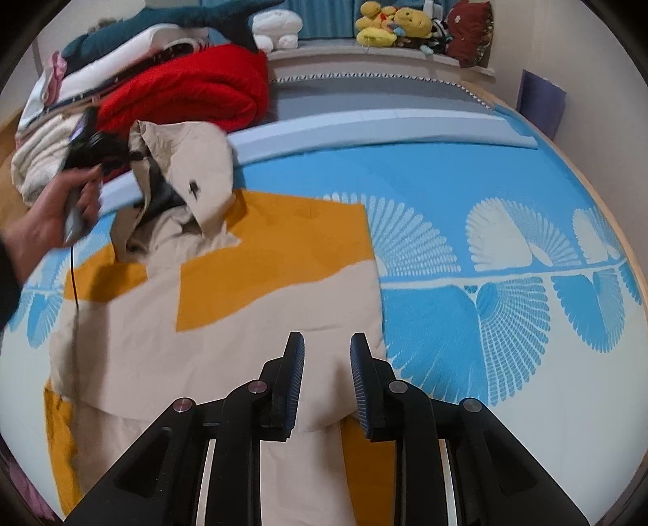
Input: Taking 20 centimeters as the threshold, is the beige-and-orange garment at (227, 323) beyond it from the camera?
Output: Yes
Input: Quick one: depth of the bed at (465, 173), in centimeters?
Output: 40.0 centimeters
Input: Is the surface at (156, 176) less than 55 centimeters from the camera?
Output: Yes
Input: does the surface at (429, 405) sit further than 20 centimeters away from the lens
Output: No
